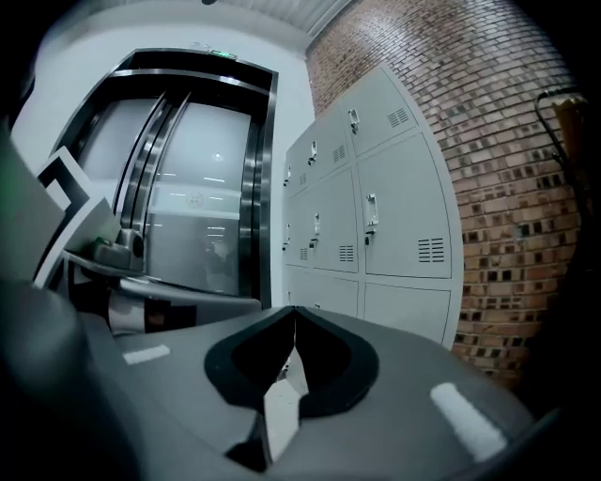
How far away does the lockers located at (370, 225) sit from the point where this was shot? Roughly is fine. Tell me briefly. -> About 45 cm from the camera.
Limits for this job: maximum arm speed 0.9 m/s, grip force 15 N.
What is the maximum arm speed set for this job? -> 0.9 m/s
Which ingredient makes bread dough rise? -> Yeast
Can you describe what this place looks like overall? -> It is an indoor space seen through a wide, distorted lens, with a bank of grey metal lockers standing beside a brick wall. To the left are frosted glass doors in a dark, shiny frame set into a white wall. Parts of a dark gripper fill the bottom of the view.
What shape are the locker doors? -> The locker doors are rectangular, though the lens makes them look a little skewed.
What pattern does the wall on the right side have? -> Brickwork in mixed brown and tan tones
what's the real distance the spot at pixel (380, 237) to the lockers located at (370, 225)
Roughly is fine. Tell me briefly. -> Close to 5 cm.
